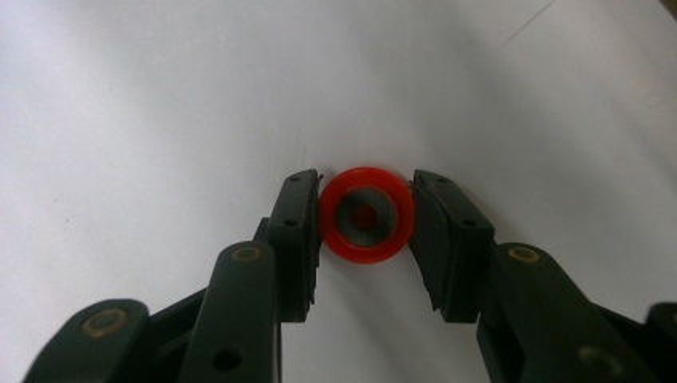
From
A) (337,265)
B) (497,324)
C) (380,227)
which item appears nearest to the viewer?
(497,324)

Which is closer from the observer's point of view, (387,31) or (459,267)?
(459,267)

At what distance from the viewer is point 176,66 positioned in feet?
0.370

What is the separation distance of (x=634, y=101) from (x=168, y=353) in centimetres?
14.0

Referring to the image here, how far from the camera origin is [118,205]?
0.115 metres

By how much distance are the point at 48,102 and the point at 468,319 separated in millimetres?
145

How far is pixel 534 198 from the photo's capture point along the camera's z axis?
0.354ft

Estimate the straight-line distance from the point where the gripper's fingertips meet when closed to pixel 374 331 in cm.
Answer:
3.7

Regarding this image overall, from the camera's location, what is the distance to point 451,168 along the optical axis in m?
0.109

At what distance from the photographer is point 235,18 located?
0.111 meters

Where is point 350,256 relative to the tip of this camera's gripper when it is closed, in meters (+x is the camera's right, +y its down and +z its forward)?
(-0.006, 0.009, -0.021)

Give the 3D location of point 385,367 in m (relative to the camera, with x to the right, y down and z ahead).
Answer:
(0.016, 0.057, 0.113)

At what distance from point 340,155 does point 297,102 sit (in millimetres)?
22

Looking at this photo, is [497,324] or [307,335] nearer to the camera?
[497,324]

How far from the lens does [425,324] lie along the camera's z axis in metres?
0.111

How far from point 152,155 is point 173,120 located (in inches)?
0.53

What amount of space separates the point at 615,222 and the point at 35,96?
0.631 ft

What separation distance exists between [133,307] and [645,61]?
14.9 centimetres

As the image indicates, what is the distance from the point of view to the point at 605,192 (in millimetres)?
106

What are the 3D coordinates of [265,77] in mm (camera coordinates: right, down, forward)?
(-23, -37, 111)

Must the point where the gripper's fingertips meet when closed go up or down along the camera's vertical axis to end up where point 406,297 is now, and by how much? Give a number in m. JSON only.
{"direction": "down", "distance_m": 0.026}

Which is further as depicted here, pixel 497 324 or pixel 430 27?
pixel 430 27

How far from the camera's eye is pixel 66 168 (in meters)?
0.116

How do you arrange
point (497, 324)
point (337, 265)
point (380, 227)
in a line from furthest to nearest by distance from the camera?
1. point (337, 265)
2. point (380, 227)
3. point (497, 324)

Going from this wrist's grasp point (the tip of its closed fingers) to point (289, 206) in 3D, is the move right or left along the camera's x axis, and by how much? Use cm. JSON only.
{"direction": "left", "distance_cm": 2.0}

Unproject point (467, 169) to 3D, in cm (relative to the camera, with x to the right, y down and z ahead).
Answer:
(4.1, -0.7, 10.9)

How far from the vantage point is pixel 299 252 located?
0.074 m
